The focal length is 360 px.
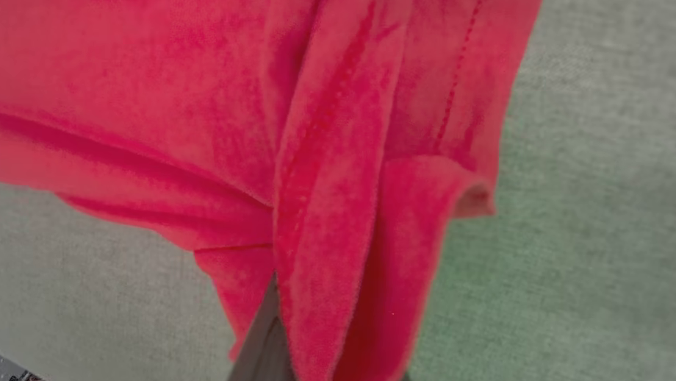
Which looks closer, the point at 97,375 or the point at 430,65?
the point at 430,65

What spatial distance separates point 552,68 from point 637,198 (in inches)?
1.70

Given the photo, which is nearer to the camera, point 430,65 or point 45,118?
point 430,65

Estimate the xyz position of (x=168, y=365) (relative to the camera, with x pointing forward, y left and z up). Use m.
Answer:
(0.153, 0.075, -0.077)

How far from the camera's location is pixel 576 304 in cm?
11.2

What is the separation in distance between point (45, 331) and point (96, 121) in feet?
0.393

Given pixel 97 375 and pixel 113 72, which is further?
pixel 97 375

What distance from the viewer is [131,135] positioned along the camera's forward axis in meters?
0.123

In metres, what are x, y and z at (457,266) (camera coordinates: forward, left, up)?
(0.116, -0.037, -0.024)

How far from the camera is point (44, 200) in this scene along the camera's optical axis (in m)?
0.143

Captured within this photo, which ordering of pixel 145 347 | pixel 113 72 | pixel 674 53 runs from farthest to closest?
pixel 145 347 → pixel 113 72 → pixel 674 53

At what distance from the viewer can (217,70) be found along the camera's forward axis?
11.2cm

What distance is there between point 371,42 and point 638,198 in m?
0.085

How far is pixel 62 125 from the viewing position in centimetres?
13.1

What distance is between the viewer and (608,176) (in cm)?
10.4

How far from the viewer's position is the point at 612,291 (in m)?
0.109

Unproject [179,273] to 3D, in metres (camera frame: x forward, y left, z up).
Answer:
(0.138, 0.062, -0.033)

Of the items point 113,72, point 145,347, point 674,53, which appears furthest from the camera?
point 145,347

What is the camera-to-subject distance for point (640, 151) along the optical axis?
0.102 meters

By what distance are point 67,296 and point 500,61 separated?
0.196m

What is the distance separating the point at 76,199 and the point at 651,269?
7.70 inches

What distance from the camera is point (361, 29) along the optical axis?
9.9 centimetres

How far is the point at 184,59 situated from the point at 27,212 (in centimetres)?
10.6
